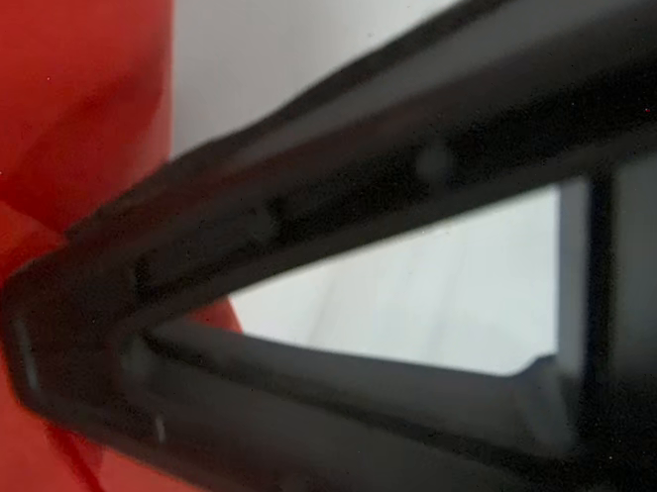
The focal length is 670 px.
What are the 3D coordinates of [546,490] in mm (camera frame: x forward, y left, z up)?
(75, -19, -22)

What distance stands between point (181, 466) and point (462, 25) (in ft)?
0.159

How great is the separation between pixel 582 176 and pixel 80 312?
0.045 m

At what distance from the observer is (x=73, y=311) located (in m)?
0.066

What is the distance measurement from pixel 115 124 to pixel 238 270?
0.034 m

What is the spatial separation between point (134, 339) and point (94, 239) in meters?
0.011

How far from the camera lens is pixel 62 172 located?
0.254 feet

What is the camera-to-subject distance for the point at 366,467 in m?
0.070

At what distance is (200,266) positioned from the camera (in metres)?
0.063

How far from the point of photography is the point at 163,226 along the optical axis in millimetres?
60

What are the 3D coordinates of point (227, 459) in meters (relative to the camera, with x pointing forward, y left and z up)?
(0.069, 0.011, -0.020)

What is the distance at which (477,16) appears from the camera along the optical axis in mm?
64

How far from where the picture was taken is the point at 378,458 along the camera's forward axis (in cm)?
7.1

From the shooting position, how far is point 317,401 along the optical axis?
74 mm

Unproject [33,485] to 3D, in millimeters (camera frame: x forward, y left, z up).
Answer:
(77, 36, -28)

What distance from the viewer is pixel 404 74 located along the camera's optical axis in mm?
59
